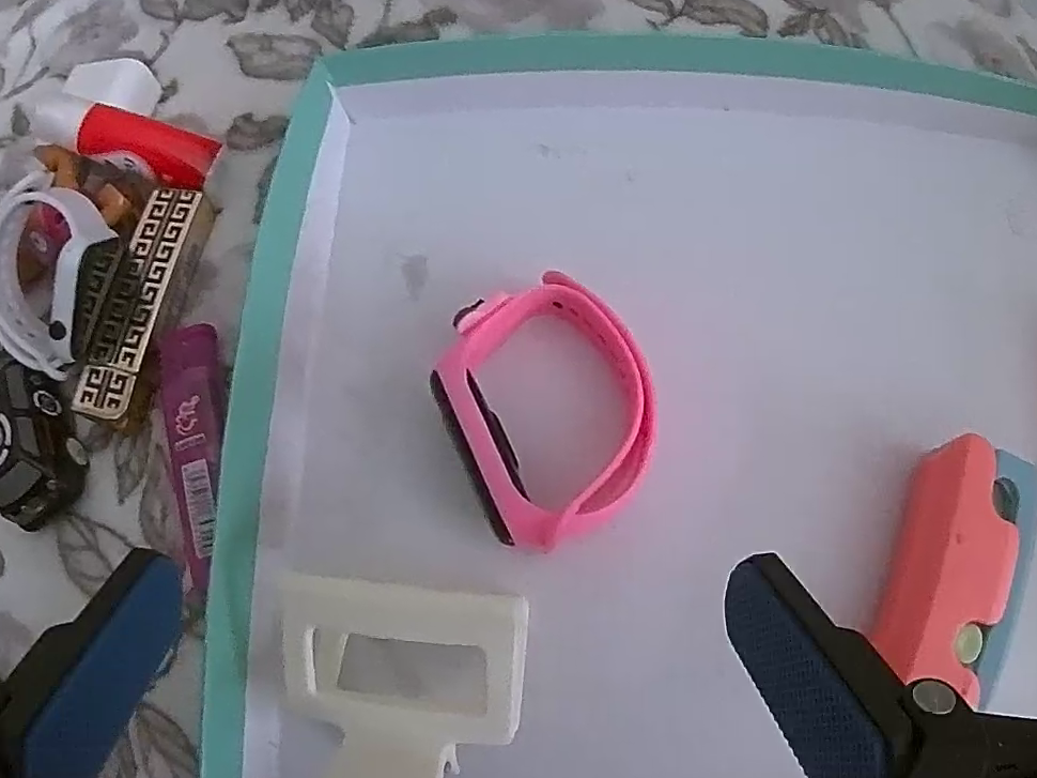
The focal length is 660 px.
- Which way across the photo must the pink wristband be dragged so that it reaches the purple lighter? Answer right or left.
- left
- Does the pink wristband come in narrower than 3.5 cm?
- no
